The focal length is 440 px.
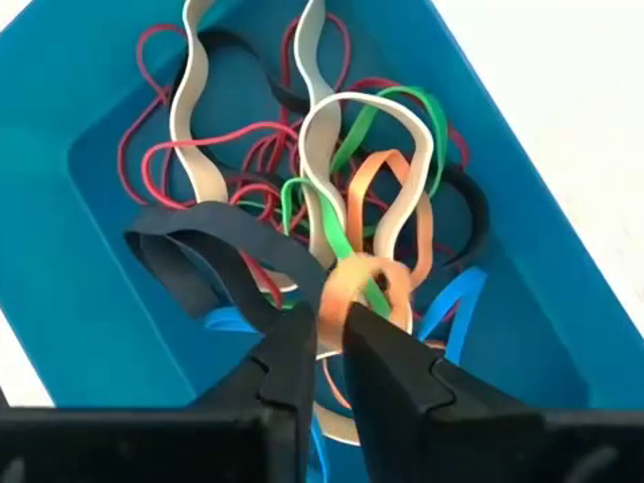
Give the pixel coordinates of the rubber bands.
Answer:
(324, 201)

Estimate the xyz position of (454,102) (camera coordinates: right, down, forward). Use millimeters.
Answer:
(43, -45, 146)

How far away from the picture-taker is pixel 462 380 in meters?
0.07

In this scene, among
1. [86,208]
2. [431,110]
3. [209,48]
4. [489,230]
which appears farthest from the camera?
[86,208]

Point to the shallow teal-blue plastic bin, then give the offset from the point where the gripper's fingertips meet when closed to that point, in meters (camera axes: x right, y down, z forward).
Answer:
(14, 148), offset (-0.145, -0.063, 0.080)

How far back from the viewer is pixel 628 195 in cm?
17.5

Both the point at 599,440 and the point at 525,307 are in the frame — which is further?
the point at 525,307

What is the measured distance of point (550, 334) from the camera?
185mm

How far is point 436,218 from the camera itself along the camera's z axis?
18.7 cm

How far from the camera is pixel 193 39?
0.552ft

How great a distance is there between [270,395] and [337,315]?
0.04m

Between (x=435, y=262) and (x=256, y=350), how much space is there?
12.8 cm

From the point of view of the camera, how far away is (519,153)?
118 millimetres

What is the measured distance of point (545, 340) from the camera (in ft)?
0.61

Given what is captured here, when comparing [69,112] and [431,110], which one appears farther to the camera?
[69,112]

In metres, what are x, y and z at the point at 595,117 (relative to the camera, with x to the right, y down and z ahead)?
(0.103, -0.047, 0.174)

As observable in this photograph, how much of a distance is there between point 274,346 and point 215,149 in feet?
0.47

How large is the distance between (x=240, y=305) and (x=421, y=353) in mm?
105

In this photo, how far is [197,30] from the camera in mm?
193
